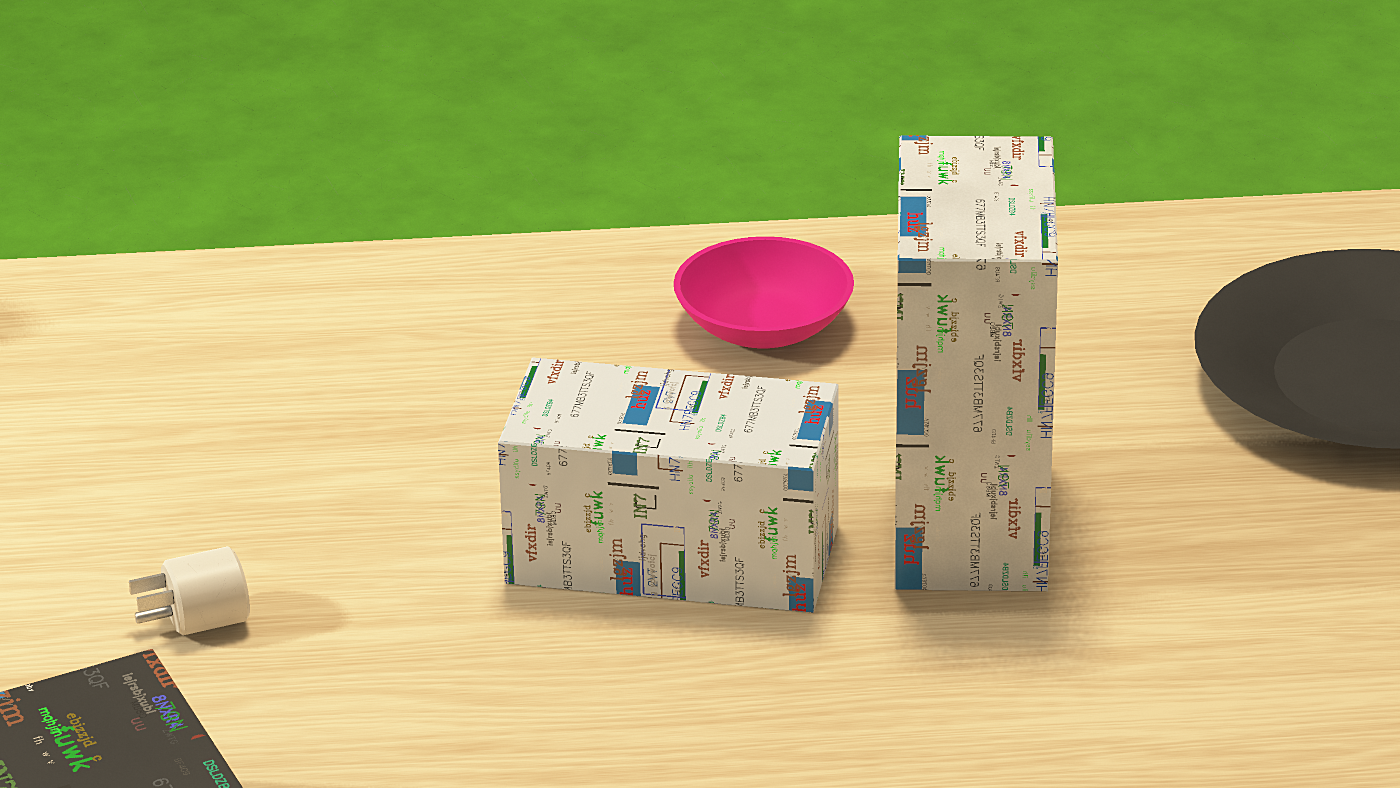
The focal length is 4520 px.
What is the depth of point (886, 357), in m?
2.011
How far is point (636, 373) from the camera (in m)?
1.872
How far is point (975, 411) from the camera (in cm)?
181.2
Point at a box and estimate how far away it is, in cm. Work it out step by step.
Position in the image: (670, 484)
Opposite edges: (499, 470), (838, 499)
Size in the image = √((838 - 499)² + (499 - 470)²) = 340 px
Real size ≈ 14.3 cm
Depth = focal length × real size / size in the image = 4520 × 14.3 / 340 = 190.1 cm
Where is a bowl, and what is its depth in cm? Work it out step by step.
Position in the image: (763, 290)
Opposite edges: (677, 298), (853, 286)
Size in the image = √((853 - 677)² + (298 - 286)²) = 176 px
Real size ≈ 7.9 cm
Depth = focal length × real size / size in the image = 4520 × 7.9 / 176 = 202.9 cm
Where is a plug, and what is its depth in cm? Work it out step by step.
Position in the image: (195, 592)
Opposite edges: (137, 605), (245, 581)
Size in the image = √((245 - 137)² + (605 - 581)²) = 111 px
Real size ≈ 4.5 cm
Depth = focal length × real size / size in the image = 4520 × 4.5 / 111 = 183.2 cm
